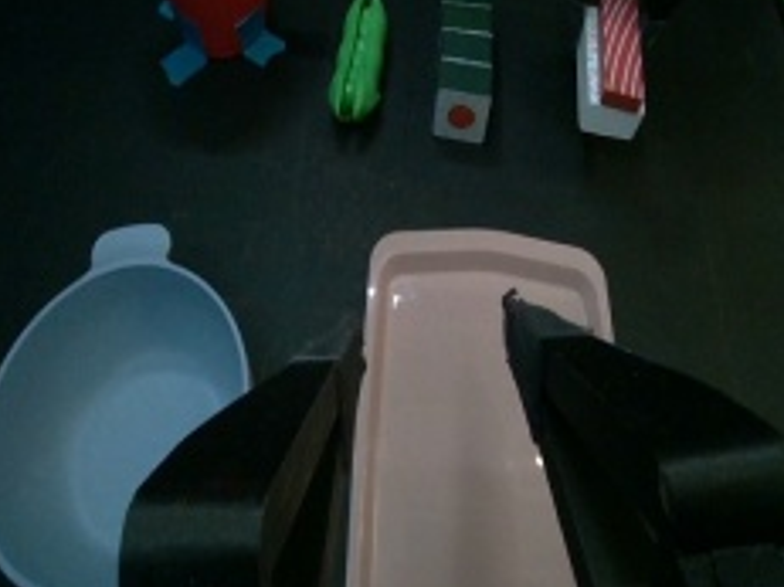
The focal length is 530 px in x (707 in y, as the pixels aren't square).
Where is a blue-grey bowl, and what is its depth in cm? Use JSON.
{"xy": [106, 425], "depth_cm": 28.3}
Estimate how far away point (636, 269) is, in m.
0.36
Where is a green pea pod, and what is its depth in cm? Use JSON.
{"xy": [364, 52], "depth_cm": 37.9}
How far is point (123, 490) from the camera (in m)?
0.27
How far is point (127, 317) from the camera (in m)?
0.29
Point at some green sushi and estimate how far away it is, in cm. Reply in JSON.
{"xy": [466, 59], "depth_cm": 36.3}
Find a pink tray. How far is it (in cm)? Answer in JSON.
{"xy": [446, 493], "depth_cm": 29.3}
